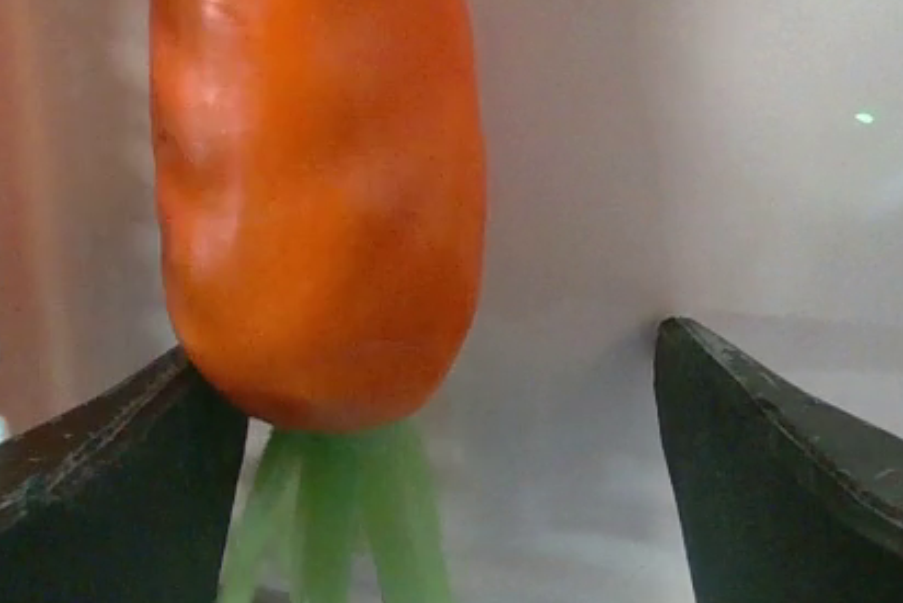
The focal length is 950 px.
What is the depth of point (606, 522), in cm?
16.3
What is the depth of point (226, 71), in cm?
9.9
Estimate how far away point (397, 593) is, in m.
0.17
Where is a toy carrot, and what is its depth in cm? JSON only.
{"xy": [314, 90], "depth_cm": 10.0}
